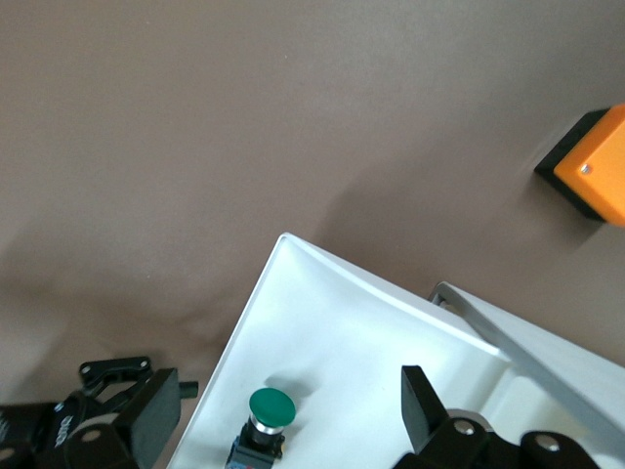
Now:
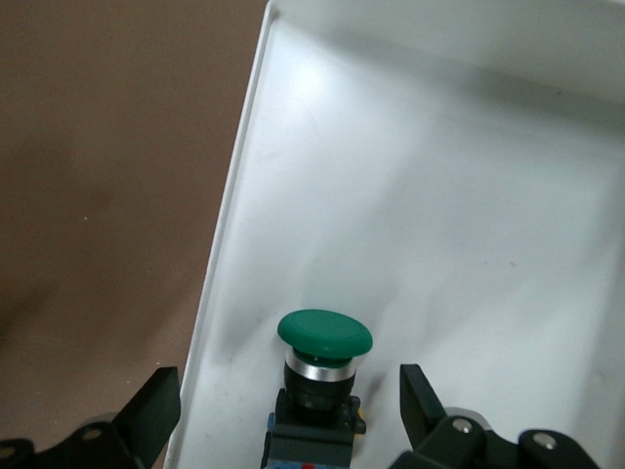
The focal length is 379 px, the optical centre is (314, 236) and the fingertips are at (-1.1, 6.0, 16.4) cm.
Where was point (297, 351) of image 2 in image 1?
[255, 415]
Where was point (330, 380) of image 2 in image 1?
[268, 433]
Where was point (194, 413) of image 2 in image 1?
[193, 432]
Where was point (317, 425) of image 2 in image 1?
[258, 450]
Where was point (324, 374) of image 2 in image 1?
[266, 429]
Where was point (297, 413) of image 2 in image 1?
[249, 442]
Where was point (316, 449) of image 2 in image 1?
[255, 462]
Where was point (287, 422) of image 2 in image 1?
[243, 445]
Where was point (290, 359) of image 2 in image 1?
[251, 416]
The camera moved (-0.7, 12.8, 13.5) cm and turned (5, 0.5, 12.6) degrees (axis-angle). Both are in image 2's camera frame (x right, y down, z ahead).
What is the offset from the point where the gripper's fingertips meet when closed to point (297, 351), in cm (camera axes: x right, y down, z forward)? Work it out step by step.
Same point in image 1: (255, 415)
Lens distortion: small
With the camera's turn undone = (255, 415) rotated by (-5, -0.5, -12.6) degrees = (295, 467)
Shift in y = 467 - 351 = 116 px
Pixels from centre = 467 - 236 = 231 px
Depth = (focal length · move down - pixels from centre · move ahead) / shift = (379 · 12.8 - 231 · 13.5) / 116 = (4851.2 - 3118.5) / 116 = 1732.7 / 116 = 14.9 cm
Right of the camera = (x - centre x) · depth / focal length = (297 - 314) · 14.9 / 379 = -0.7 cm
Down from the camera = (y - centre y) · depth / focal length = (351 - 236) · 14.9 / 379 = 4.5 cm
Offset = (right, down, depth) - fingertips = (-0.7, 4.5, 14.9) - (-1.1, 6.0, 16.4) = (0.4, -1.5, -1.5) cm
If I closed now, would that point be between the fingertips? maybe
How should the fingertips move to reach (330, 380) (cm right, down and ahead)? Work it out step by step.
Same point in image 1: (268, 433)
Lens distortion: small
With the camera's turn undone = (268, 433) rotated by (-5, -0.5, -12.6) degrees = (312, 483)
Shift in y = 483 - 380 = 103 px
Pixels from centre = 483 - 236 = 247 px
Depth = (focal length · move down - pixels from centre · move ahead) / shift = (379 · 12.8 - 247 · 13.5) / 103 = (4851.2 - 3334.5) / 103 = 1516.7 / 103 = 14.7 cm
Right of the camera = (x - centre x) · depth / focal length = (330 - 314) · 14.7 / 379 = 0.6 cm
Down from the camera = (y - centre y) · depth / focal length = (380 - 236) · 14.7 / 379 = 5.6 cm
Offset = (right, down, depth) - fingertips = (0.6, 5.6, 14.7) - (-1.1, 6.0, 16.4) = (1.7, -0.4, -1.7) cm
If I closed now, would that point be between the fingertips? yes
